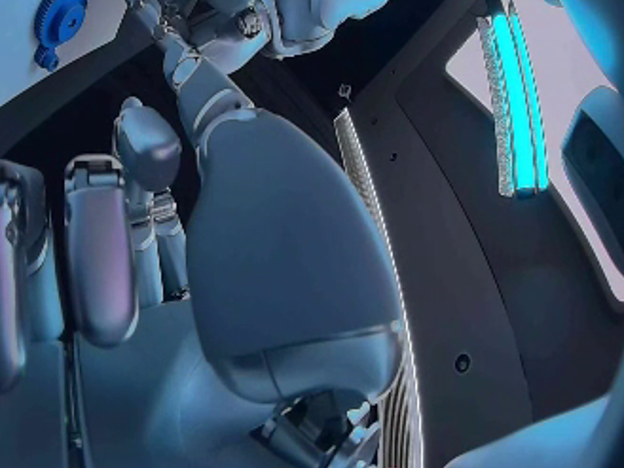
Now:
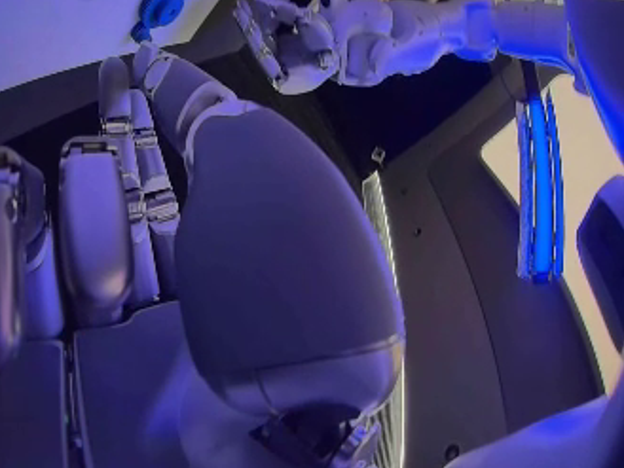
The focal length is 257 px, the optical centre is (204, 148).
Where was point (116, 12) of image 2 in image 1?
[9, 44]
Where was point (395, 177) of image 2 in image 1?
[364, 108]
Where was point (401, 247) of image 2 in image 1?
[379, 176]
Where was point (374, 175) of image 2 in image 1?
[344, 112]
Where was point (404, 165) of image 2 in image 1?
[372, 95]
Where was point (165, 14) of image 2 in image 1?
[65, 27]
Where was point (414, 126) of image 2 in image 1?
[376, 55]
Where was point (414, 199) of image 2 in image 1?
[386, 127]
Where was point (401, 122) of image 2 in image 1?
[362, 54]
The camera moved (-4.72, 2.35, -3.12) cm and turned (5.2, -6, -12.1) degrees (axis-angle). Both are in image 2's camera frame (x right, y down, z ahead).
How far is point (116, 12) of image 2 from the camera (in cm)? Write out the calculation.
Same point in image 1: (9, 44)
Lens distortion: too large to triangulate
Estimated depth: about 23.4 cm
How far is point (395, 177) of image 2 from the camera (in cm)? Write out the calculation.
Same point in image 1: (364, 108)
Lens distortion: too large to triangulate
Estimated depth: about 209.8 cm
